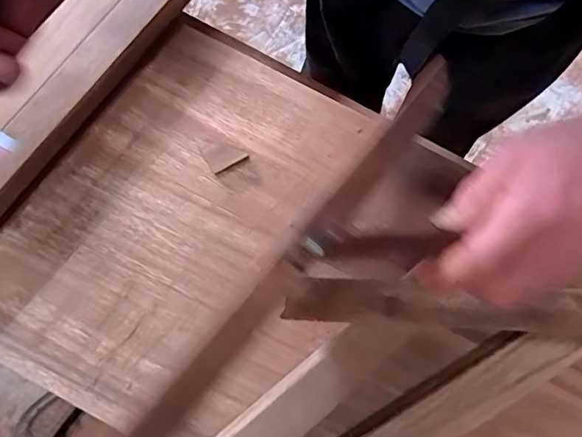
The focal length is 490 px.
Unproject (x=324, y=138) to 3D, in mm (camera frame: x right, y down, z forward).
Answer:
(28, -70, 399)

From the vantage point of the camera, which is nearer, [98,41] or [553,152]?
[553,152]

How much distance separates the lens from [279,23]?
1.223 meters

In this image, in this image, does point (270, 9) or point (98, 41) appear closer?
point (98, 41)

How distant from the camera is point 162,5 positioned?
37.4 cm

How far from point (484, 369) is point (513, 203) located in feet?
0.551

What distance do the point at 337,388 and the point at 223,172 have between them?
0.180 metres

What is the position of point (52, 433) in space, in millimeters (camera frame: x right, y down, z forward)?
(-203, 177, 444)

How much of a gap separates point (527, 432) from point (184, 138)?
0.351 metres

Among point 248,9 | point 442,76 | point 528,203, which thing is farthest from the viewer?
point 248,9

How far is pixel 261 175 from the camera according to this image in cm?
39.3

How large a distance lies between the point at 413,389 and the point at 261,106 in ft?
0.815

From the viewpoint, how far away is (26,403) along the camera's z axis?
3.926 feet

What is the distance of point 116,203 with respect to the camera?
1.281 feet

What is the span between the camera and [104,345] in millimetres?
383

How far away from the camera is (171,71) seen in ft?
1.302

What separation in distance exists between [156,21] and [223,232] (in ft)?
0.588

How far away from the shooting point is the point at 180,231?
1.285 ft

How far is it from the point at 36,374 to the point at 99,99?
0.213m

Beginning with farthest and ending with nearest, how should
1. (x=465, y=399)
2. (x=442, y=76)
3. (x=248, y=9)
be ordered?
1. (x=248, y=9)
2. (x=465, y=399)
3. (x=442, y=76)

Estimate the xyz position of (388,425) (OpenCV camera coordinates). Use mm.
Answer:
(68, 140, 361)

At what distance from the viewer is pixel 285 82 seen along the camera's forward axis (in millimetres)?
402
